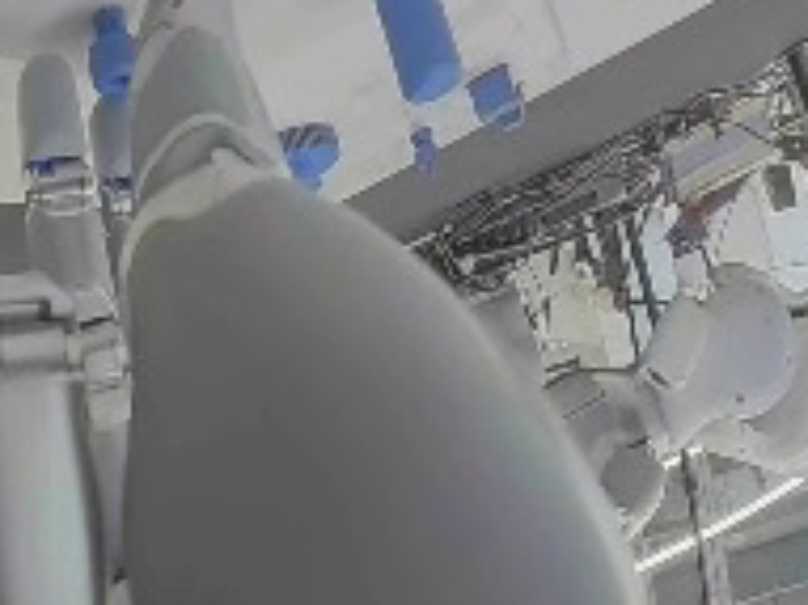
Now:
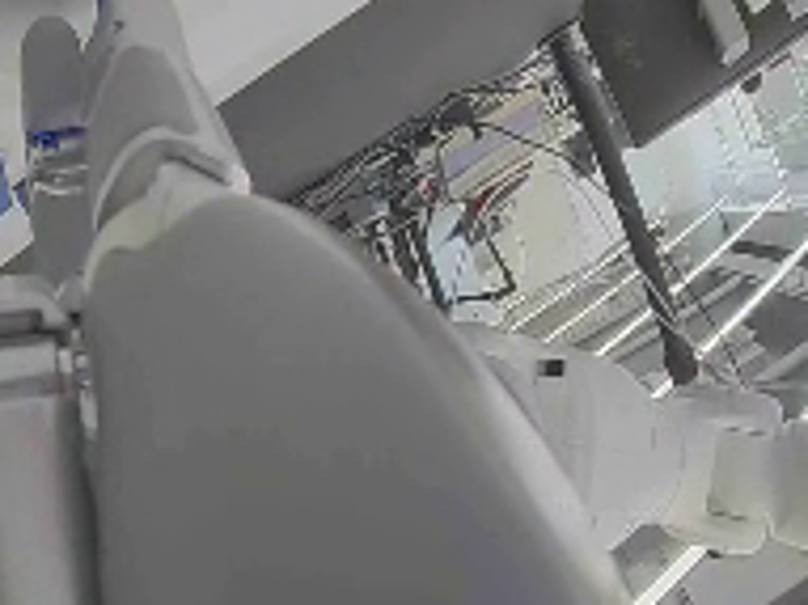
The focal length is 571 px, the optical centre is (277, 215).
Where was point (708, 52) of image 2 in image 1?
out of view
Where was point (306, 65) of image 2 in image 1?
[644, 46]
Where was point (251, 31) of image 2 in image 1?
[647, 15]
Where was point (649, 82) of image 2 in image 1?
out of view
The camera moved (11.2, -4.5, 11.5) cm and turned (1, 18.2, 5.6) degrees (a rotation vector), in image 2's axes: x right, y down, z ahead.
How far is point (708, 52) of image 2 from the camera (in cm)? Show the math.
Same point in image 1: out of view, so can't triangulate
Depth by eye ≈ 106.0 cm
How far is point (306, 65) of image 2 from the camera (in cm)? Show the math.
Same point in image 1: (644, 46)
Lens distortion: too large to triangulate
Depth by eye ≈ 29.6 cm
